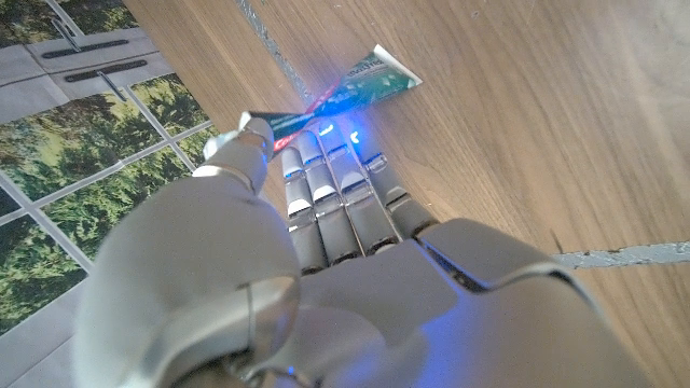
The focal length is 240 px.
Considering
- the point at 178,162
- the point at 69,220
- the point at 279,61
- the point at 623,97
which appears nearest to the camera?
the point at 623,97

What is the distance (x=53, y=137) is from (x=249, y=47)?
33.0 centimetres

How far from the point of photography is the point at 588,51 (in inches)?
6.41

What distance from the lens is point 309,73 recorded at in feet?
0.994

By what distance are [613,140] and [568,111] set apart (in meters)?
0.035

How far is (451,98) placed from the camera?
22.5 centimetres

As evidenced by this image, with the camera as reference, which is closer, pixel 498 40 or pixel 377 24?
pixel 498 40

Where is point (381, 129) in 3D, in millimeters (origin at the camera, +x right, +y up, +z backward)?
(49, 75, -284)

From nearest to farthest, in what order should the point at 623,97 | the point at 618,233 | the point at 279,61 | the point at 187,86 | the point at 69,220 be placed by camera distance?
the point at 623,97, the point at 618,233, the point at 279,61, the point at 69,220, the point at 187,86

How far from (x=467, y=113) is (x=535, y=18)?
0.236ft

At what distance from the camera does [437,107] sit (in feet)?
0.773

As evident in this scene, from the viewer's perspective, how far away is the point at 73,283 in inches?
13.14

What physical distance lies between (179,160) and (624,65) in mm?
576

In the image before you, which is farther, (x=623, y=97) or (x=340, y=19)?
(x=340, y=19)

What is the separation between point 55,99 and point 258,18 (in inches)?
14.22

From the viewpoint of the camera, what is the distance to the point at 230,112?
454 millimetres

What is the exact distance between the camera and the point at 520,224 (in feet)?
0.805

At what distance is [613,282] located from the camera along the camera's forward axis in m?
0.223

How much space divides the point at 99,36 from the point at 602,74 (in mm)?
709

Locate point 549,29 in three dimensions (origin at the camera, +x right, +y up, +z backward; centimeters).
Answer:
(14.6, 10.9, -16.8)

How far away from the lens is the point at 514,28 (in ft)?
0.583

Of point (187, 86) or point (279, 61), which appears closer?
point (279, 61)

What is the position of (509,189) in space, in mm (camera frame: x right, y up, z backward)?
(165, 9, -235)
